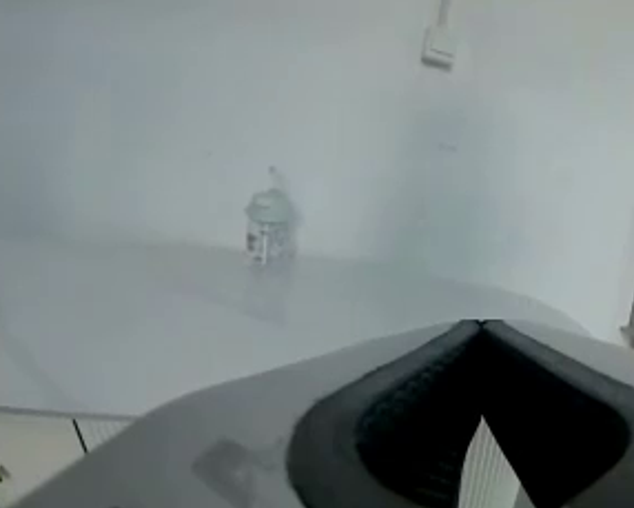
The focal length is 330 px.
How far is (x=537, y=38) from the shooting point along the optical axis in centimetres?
69.7

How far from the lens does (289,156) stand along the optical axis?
816 millimetres

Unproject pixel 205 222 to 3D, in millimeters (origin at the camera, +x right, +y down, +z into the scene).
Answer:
(-268, -66, 863)

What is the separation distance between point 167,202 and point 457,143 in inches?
29.19

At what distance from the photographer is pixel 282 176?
32.67 inches

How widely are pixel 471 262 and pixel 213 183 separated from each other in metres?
0.699

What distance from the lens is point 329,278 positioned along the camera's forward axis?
799 mm

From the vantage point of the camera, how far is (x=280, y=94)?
0.775m

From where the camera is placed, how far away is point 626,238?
89.6cm

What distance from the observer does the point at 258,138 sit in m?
0.806

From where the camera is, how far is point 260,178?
0.832 meters

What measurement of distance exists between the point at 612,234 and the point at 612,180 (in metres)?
0.205

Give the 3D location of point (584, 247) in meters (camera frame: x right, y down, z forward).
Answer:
(0.868, 0.027, 0.896)

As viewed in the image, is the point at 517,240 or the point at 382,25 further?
the point at 517,240

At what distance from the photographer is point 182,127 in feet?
2.629

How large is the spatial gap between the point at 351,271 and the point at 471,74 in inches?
24.12

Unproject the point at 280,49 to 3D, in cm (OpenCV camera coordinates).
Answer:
(-11.9, -46.7, 74.3)

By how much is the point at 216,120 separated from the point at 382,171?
1.367ft

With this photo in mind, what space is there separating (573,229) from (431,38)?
2.518 ft
